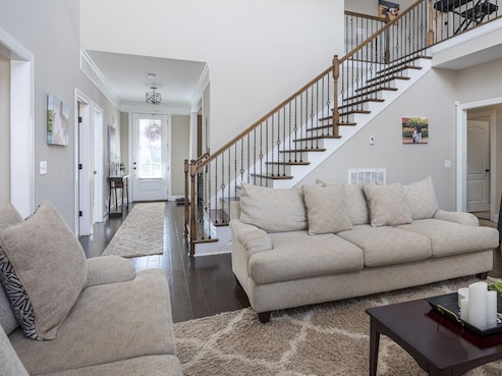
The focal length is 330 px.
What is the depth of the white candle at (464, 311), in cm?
162.0
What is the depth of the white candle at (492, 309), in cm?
155.9
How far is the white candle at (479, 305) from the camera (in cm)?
154.7
